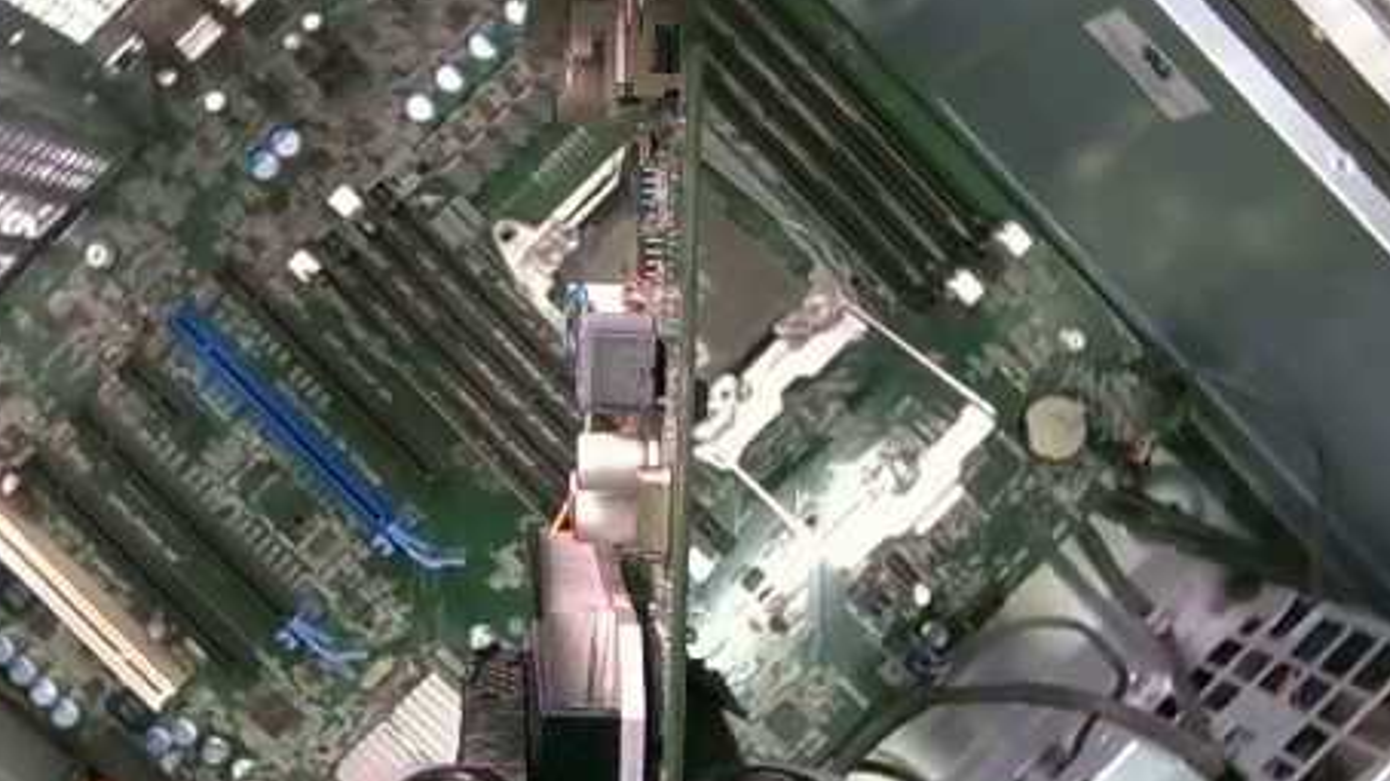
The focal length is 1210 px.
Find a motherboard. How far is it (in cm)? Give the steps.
Position in the image: (228, 473)
Opposite edges: (137, 71), (835, 746)
Size in the image = sqrt((835 - 137)^2 + (746 - 71)^2) = 971 px
True size ≈ 29.6 cm
Depth = focal length * true size / size in the image = 1210 * 29.6 / 971 = 36.9 cm
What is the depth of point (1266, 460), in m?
0.373
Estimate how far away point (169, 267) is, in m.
0.367
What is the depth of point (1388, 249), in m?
0.226
